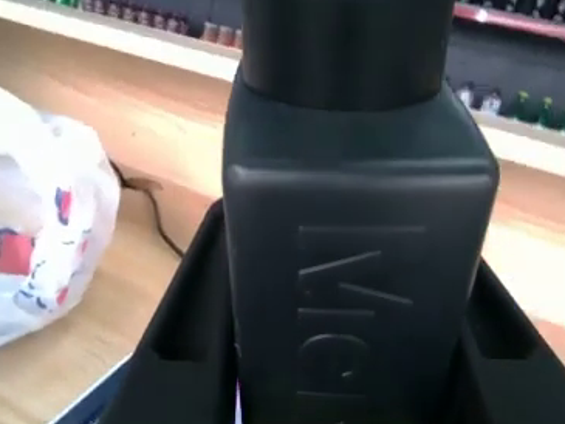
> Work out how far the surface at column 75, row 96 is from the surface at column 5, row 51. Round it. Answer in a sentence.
From the surface at column 75, row 96 to the surface at column 5, row 51 it is 0.13 meters.
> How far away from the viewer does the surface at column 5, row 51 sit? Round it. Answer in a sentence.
Looking through the camera, the surface at column 5, row 51 is about 0.71 meters away.
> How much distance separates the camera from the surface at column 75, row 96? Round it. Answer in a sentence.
The camera sees the surface at column 75, row 96 at a depth of 0.68 meters.
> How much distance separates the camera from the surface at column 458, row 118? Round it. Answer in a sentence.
The camera sees the surface at column 458, row 118 at a depth of 0.07 meters.
